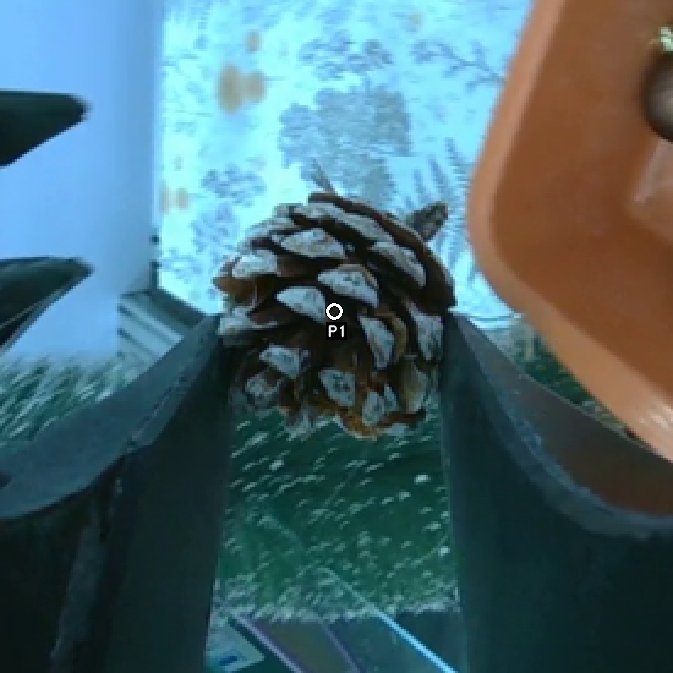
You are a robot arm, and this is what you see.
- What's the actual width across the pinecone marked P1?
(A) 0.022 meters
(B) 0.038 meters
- (B) 0.038 meters
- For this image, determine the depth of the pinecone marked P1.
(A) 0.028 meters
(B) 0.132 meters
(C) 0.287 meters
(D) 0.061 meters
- (B) 0.132 meters
